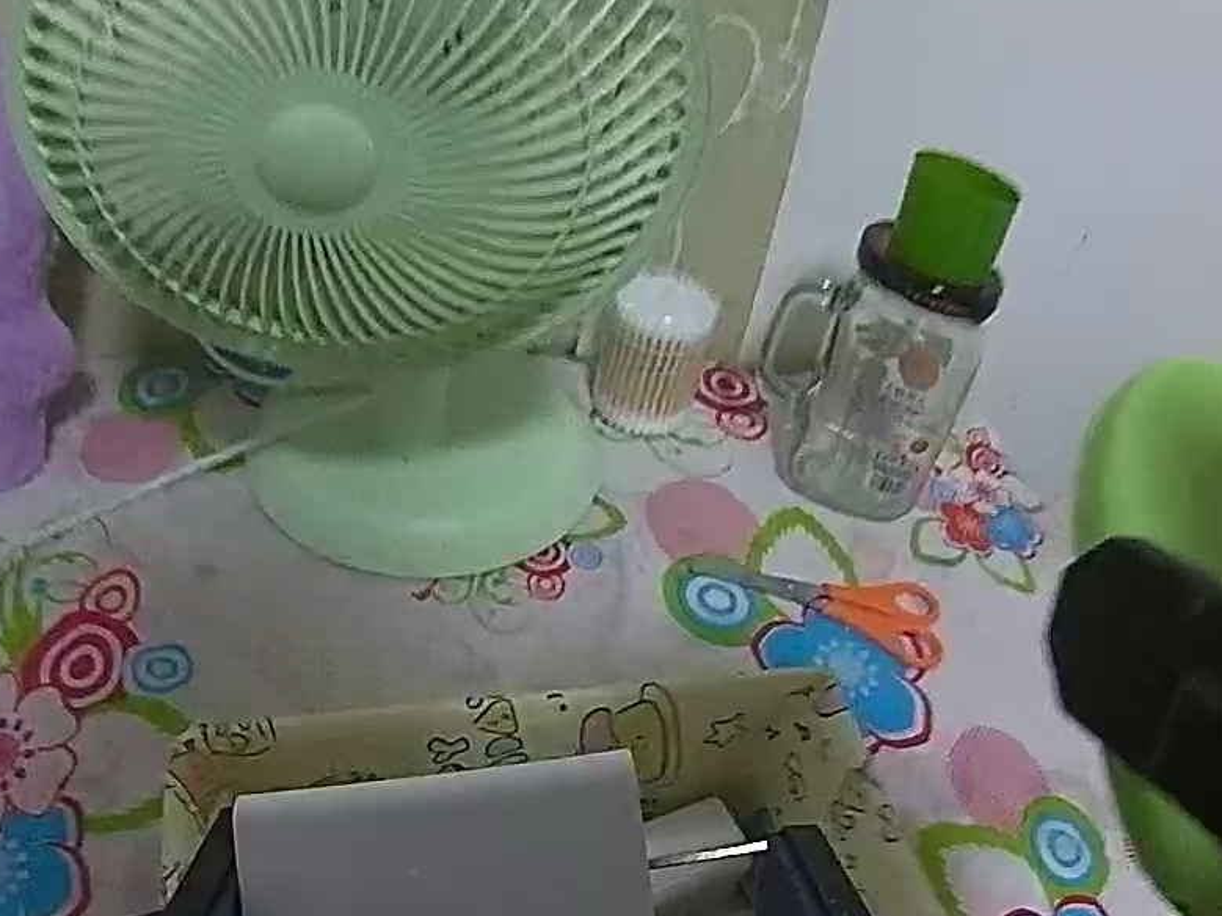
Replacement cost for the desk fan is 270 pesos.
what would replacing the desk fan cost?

270 pesos

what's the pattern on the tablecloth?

Colorful flowers and concentric circles

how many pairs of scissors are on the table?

There is one pair of scissors.

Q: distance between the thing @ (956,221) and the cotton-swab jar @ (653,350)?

164 mm.

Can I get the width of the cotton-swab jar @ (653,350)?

59 mm.

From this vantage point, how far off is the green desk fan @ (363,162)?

241 mm.

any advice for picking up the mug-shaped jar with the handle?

It looks like glass, so grip it gently around the body or by the handle and keep it upright.

